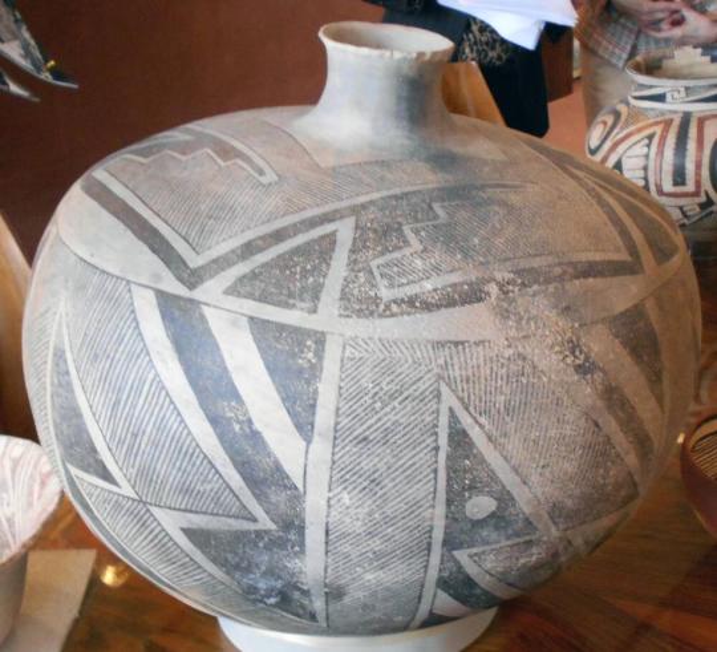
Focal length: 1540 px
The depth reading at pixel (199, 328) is 84 centimeters.
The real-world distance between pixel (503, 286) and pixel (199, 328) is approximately 17 centimeters.
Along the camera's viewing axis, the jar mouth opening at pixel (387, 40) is 96 centimeters out.
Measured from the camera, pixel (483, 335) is 84 centimeters away.
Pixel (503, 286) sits 85 centimeters from the camera.
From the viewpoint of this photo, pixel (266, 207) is 88 centimeters away.
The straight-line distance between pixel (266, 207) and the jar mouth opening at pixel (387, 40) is 16 centimeters.
